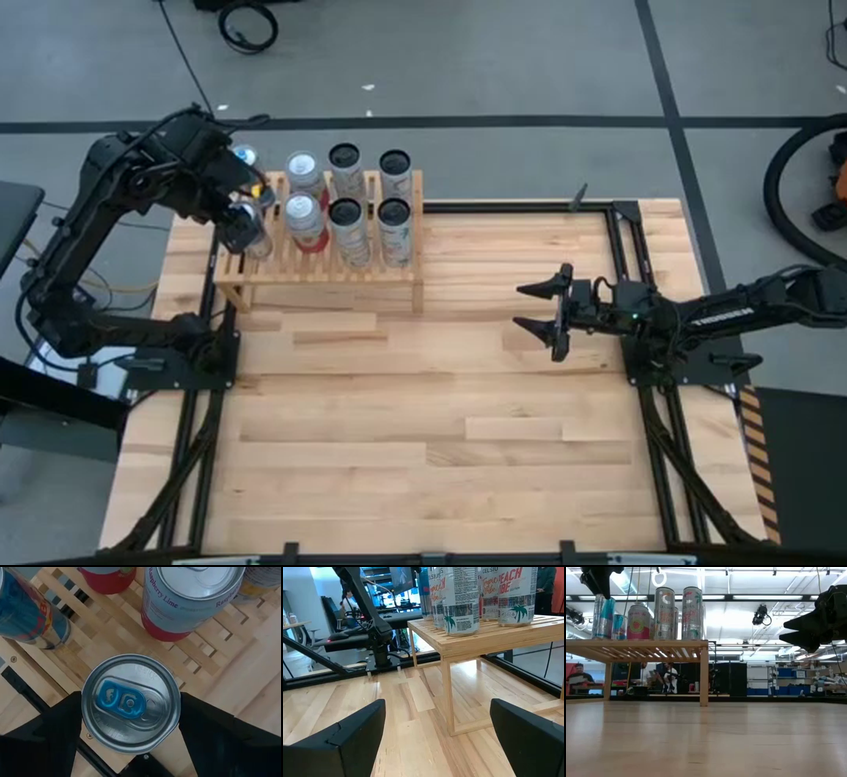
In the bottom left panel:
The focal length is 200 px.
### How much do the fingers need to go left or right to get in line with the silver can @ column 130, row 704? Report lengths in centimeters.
left: 0.3cm

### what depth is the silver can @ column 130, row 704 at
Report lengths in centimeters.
10.4cm

